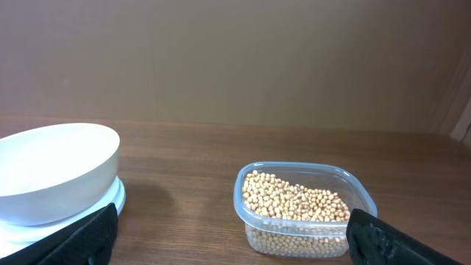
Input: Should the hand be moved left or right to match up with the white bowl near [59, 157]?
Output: left
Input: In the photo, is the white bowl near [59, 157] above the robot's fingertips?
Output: yes
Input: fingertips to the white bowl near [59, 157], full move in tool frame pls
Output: 26.8 cm to the left, 11.6 cm down and 24.0 cm forward
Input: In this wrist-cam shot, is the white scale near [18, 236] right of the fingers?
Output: no
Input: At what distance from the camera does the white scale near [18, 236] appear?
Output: 26.1 cm
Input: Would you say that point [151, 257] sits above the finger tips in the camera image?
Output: no
